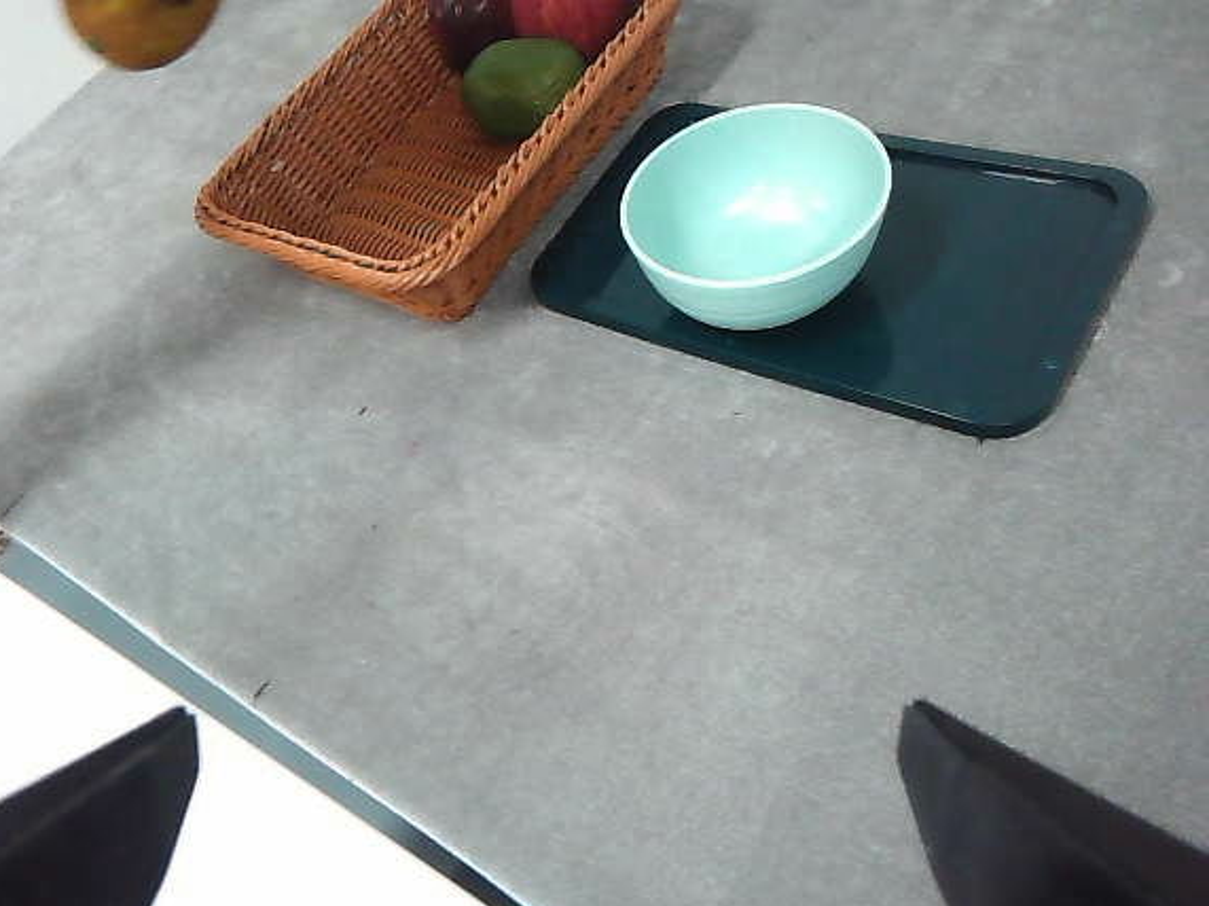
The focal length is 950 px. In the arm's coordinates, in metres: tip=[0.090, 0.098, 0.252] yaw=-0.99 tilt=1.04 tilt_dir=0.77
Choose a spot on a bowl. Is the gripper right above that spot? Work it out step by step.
Bowl: at (754, 210)
Going straight down, the gripper lands: below the image
Offset right in the image ≈ 0.043 m
Offset up in the image ≈ 0.358 m
Image right, in the arm's axes = (cos(yaw), sin(yaw)) = (cos(-0.99), sin(-0.99)) = (0.549, -0.836)
Image up, in the arm's axes = (-sin(yaw), cos(yaw)) = (0.836, 0.549)
Move = offset right * image right + offset up * image up = 0.043 * (0.549, -0.836) + 0.358 * (0.836, 0.549) = (0.323, 0.161) m
Goal = tip + move = (0.090, 0.098) + (0.323, 0.161) = (0.413, 0.259) m
Length of the move = sqrt(0.323^2 + 0.161^2) = 0.361 m
Lined up (within 0.02 m)? 0.361 >= 0.02, so no
